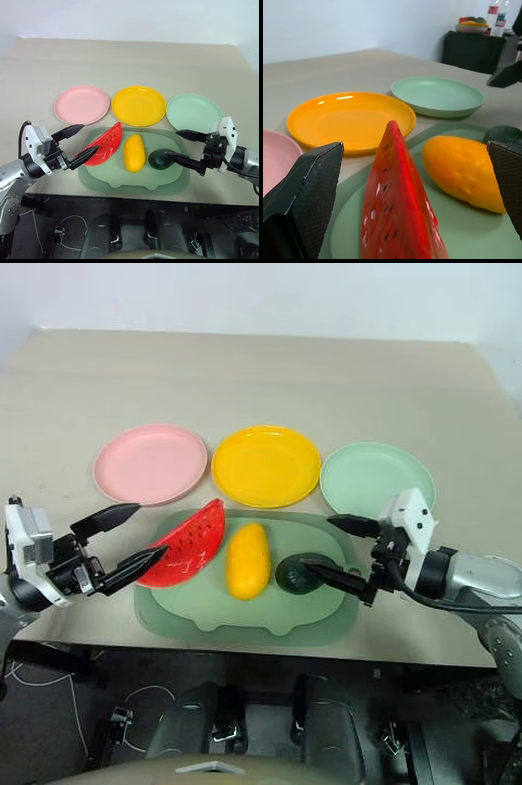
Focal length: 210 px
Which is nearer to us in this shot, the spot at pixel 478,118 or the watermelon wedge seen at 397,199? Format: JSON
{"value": "watermelon wedge seen at 397,199"}

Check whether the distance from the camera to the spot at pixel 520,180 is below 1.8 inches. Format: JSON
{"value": false}

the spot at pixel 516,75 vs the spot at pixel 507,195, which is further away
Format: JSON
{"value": "spot at pixel 516,75"}

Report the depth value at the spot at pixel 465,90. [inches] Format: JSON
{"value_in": 19}

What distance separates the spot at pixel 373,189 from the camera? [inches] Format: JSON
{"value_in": 7}

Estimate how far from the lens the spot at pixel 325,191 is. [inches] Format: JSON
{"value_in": 3}

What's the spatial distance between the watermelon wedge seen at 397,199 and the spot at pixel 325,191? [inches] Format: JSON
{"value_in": 2}

